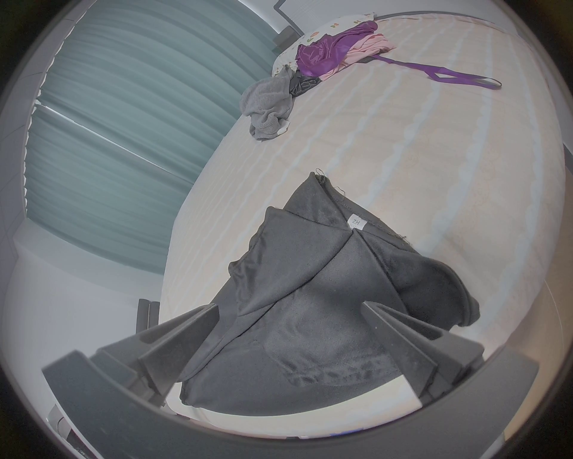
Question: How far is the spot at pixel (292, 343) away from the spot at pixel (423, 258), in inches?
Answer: 5.4 inches

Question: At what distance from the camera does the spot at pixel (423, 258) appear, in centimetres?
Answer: 8.6 centimetres

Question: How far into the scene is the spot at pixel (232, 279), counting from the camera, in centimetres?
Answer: 23.2 centimetres

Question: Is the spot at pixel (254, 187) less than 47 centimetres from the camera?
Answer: yes

